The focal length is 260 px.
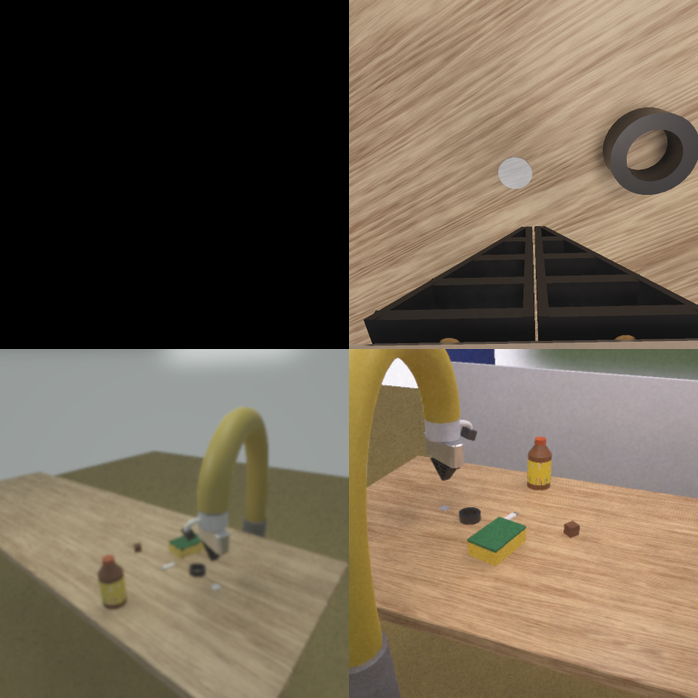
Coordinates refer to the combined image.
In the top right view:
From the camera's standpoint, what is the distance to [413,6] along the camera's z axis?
0.141 m

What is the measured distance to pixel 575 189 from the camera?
0.180 m

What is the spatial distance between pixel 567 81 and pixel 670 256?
0.156 m

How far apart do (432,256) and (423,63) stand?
0.145 meters

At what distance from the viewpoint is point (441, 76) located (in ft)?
0.507

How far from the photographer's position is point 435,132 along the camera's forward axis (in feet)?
0.552

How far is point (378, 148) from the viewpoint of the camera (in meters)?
0.174

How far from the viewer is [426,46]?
0.149 meters

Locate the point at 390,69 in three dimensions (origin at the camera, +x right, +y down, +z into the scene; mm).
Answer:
(-79, -62, 154)

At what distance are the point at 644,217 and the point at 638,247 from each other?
28mm

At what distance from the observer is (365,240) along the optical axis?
20.6 cm

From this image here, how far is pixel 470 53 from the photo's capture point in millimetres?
149

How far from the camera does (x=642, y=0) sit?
135 mm

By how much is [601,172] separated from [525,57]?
88 mm

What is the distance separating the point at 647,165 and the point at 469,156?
12.0cm

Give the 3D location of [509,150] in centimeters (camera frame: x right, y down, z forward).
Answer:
(-0.9, -1.6, 17.1)

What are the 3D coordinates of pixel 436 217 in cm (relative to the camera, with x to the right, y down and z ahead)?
(-6.5, 3.3, 19.4)
